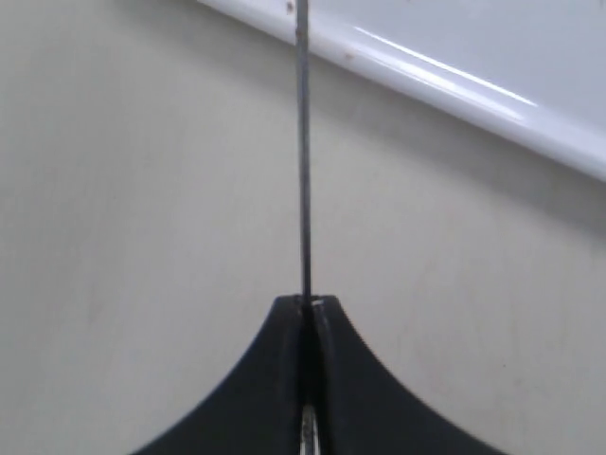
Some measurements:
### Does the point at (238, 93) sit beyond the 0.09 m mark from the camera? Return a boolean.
true

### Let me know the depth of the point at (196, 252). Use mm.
Maybe 184 mm.

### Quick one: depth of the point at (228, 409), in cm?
Looks like 7.0 cm.

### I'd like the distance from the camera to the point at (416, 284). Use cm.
17.5 cm.

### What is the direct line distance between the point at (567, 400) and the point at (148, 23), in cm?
Just about 21.4 cm.

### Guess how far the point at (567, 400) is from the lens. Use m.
Maybe 0.168 m.

